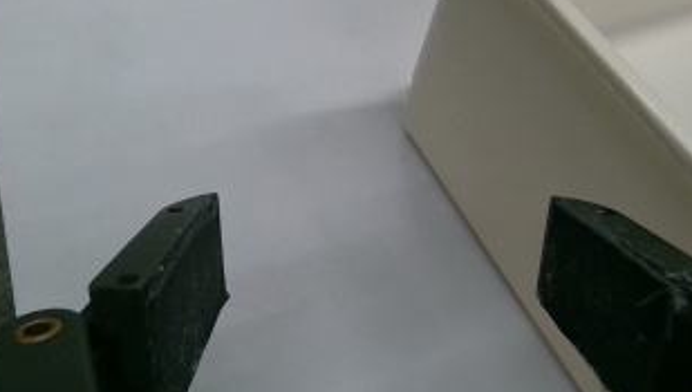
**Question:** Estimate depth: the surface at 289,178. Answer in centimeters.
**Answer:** 17.3 centimeters

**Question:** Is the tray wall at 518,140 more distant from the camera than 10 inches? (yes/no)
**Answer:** No

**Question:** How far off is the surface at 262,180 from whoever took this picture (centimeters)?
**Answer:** 17.1 centimeters

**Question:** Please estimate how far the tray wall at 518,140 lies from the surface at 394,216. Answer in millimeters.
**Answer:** 50 millimeters

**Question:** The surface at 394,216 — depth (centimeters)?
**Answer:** 17.3 centimeters

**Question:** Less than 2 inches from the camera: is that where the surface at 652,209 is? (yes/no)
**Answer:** No

